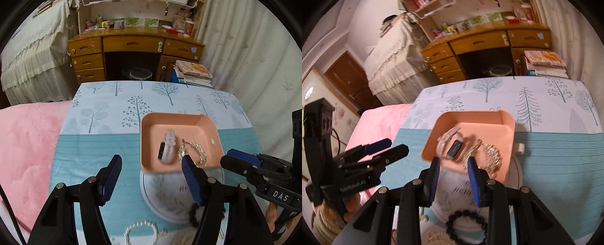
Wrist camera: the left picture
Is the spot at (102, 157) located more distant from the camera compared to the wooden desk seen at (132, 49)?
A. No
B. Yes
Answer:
A
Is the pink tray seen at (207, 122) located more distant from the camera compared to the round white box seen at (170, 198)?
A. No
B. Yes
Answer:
B
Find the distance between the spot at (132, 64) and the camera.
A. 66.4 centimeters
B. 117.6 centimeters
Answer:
B
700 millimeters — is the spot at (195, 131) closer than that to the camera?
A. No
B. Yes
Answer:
B
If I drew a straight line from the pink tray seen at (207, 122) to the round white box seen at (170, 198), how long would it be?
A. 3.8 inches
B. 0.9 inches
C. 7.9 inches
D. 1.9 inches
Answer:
C
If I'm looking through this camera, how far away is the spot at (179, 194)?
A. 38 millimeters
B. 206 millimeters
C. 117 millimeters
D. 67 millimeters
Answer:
B
